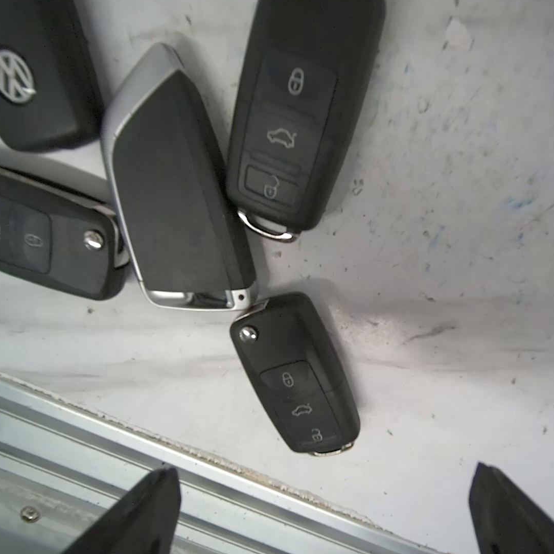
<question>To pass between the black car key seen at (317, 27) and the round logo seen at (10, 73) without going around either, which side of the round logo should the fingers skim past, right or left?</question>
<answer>right</answer>
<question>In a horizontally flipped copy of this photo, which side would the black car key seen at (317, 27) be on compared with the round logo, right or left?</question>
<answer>left</answer>
